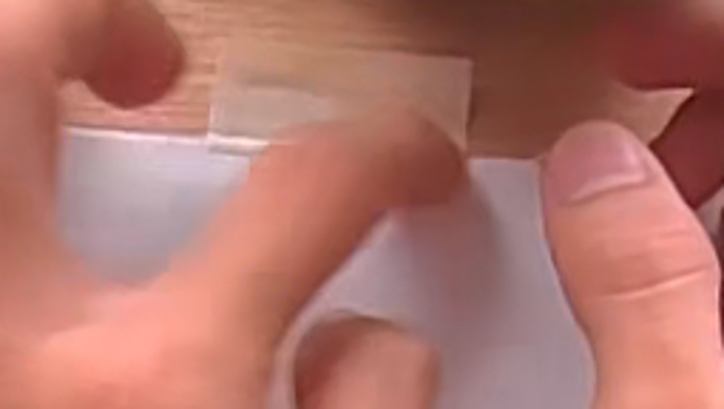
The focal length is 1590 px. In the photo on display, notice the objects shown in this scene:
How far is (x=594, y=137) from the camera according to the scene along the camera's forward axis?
22.9 cm

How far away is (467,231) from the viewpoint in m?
0.260

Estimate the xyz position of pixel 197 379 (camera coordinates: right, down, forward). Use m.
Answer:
(-0.020, 0.022, 0.200)

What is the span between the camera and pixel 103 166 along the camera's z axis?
25.4 cm

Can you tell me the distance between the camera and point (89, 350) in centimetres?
20.0

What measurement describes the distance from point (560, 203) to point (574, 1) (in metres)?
0.054

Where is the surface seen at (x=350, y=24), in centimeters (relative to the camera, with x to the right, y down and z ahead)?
(-0.2, -2.9, 25.9)

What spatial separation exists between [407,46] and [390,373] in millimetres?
61

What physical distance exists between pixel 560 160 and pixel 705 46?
3.0 centimetres

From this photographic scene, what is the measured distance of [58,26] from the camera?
20.8 cm

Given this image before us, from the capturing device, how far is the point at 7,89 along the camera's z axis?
199 mm

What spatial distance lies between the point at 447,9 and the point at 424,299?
0.048 meters

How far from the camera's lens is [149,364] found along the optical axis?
198 millimetres

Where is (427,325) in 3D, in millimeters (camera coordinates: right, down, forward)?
(11, 20, 261)

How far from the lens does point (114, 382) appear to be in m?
0.197

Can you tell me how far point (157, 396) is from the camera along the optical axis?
19.8cm
